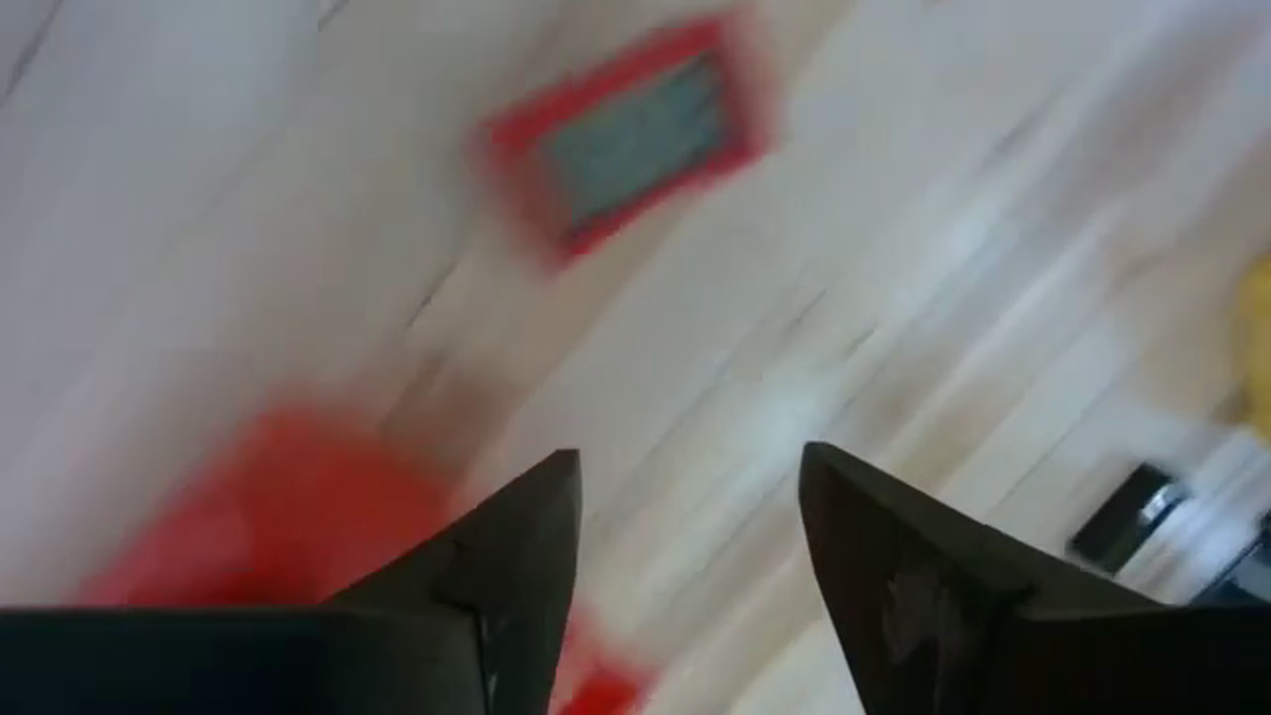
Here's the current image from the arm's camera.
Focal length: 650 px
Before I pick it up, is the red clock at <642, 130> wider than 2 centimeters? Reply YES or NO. YES
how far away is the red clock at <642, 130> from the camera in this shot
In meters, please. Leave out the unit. 0.145
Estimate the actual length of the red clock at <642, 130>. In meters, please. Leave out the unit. 0.069
